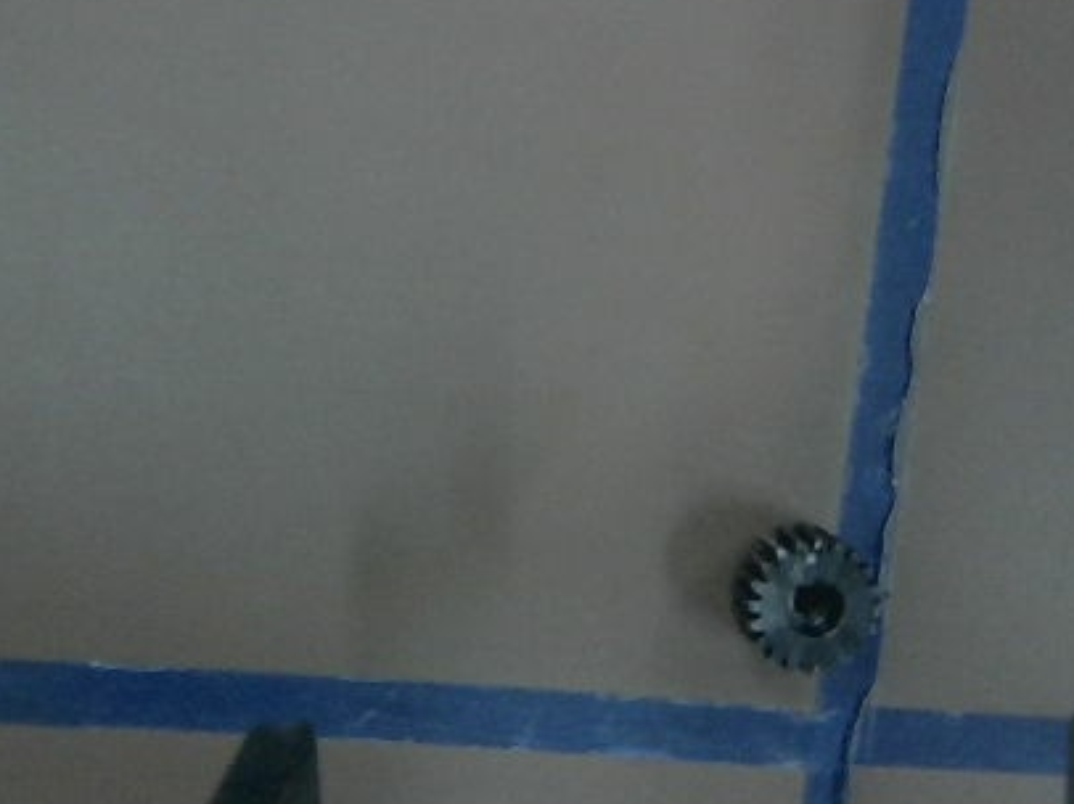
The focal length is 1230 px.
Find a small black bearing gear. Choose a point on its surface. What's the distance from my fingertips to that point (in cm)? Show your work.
Where the fingertips would meet: pixel (684, 743), depth ≈ 16.0 cm
Small black bearing gear: pixel (808, 601), depth ≈ 19.8 cm
Ahead = object depth - fingertip depth = 19.8 - 16.0 = 3.8 cm
Right of the fingertips ≈ 2.3 cm
Down from the fingertips ≈ -0.9 cm
Distance = √(ahead² + right² + down²) = √(3.8² + 2.3² + (-0.9)²) = 4.5 cm
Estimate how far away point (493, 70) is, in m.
0.192
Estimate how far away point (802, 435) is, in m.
0.201
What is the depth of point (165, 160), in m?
0.187
